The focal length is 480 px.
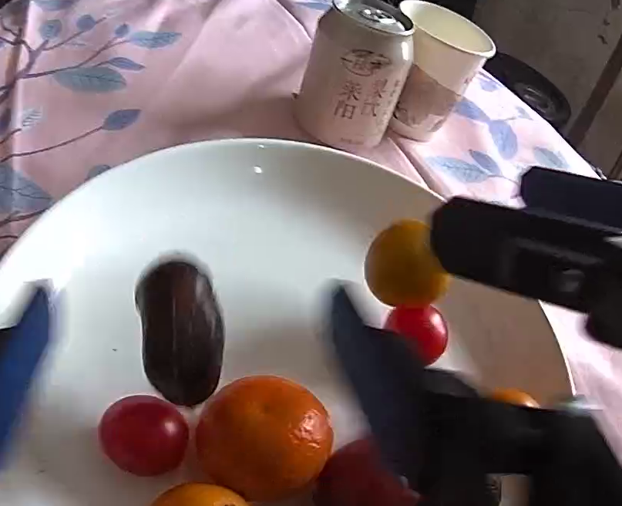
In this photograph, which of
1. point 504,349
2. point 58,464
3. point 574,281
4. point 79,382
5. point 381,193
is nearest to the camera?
point 574,281

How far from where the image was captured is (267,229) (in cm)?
23.7

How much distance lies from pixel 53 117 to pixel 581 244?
0.278 meters

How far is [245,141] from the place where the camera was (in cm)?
23.7

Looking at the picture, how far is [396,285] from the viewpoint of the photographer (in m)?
0.185

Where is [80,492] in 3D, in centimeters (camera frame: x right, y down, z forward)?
(-7.3, 8.8, 13.7)

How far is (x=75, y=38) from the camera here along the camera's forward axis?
304 millimetres

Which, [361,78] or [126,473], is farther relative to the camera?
[361,78]

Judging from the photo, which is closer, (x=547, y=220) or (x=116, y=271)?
(x=547, y=220)

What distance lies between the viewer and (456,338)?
23.4cm

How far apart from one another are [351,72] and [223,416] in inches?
8.08

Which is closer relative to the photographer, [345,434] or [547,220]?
[547,220]

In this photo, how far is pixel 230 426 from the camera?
0.141 metres

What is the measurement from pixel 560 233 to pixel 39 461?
0.551 ft

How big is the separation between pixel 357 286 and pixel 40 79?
0.243 metres

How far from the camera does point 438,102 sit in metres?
0.313

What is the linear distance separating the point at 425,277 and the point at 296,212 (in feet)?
0.292

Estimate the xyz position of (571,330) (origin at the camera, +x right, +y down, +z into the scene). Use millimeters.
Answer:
(166, 54, 264)

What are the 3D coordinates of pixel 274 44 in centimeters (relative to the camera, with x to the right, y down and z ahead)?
(-2.7, -17.6, 37.6)

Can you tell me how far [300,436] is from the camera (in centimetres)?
14.4

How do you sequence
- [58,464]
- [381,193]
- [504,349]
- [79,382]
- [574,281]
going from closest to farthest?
[574,281] < [58,464] < [79,382] < [504,349] < [381,193]

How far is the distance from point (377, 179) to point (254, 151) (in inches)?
2.69

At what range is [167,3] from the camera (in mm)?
373
